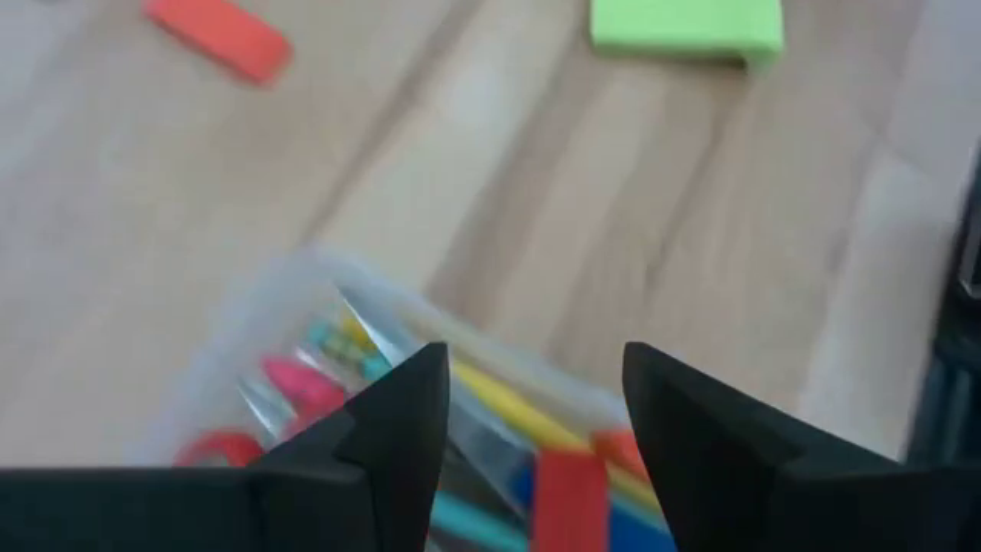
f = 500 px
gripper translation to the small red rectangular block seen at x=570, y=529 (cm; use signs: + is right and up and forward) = (1, -5, 1)
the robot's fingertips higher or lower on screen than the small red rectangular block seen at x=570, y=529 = higher
